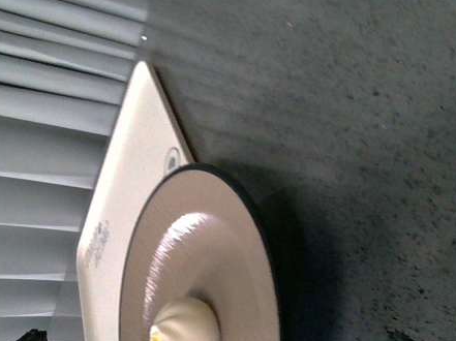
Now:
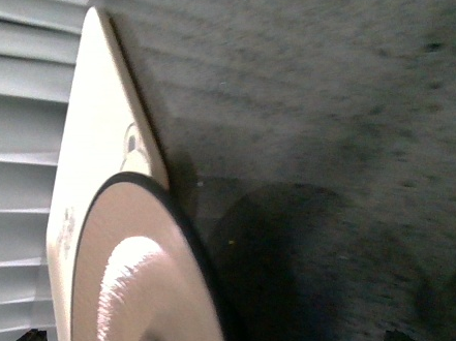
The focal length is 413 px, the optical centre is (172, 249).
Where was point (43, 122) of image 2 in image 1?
[80, 150]
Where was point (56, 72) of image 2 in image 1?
[100, 109]
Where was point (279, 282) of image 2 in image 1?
[290, 245]
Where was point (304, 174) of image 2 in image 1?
[308, 172]
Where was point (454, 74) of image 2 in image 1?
[391, 111]
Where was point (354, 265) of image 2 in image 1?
[339, 223]
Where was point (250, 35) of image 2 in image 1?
[273, 86]
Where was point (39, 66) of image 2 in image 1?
[87, 104]
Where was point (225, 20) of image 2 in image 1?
[255, 76]
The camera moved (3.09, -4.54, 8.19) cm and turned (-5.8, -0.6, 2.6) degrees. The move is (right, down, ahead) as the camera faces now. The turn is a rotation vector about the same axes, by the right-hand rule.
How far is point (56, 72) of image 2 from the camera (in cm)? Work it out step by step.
Match in image 1: (100, 109)
Lens distortion: small
Corrected for the turn = (100, 109) rotated by (5.8, 0.6, -2.6) degrees = (94, 64)
Shift in x = 94 − 56 = 38 px
Pixels from centre = 94 − 172 = -78 px
Depth = (focal length × move right − pixels from centre × move ahead) / shift = (413 × 3.09 − (-78) × 8.19) / 38 = (1276.17 − (-638.82)) / 38 = 1914.99 / 38 = 50.4 cm
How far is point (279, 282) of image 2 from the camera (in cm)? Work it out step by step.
Match in image 1: (290, 245)
Lens distortion: small
Corrected for the turn = (290, 245) rotated by (5.8, 0.6, -2.6) degrees = (294, 197)
Shift in y = 197 − 282 = -85 px
Pixels from centre = 197 − 249 = -52 px
Depth = (focal length × move down − pixels from centre × move ahead) / shift = (413 × (-4.54) − (-52) × 8.19) / (-85) = (-1875.02 − (-425.88)) / (-85) = -1449.14 / (-85) = 17.0 cm
